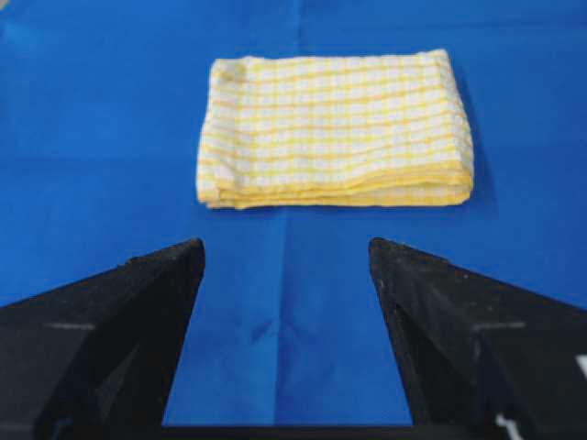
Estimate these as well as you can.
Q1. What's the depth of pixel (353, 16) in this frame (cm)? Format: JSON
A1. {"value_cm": 50.5}

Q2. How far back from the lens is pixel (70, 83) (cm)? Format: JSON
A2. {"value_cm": 48.6}

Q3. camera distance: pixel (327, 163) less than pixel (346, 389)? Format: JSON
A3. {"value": false}

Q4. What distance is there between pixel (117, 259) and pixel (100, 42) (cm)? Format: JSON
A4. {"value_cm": 24.1}

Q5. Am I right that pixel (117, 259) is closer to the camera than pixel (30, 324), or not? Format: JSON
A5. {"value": false}

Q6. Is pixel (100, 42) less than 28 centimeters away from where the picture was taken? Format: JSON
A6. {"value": false}

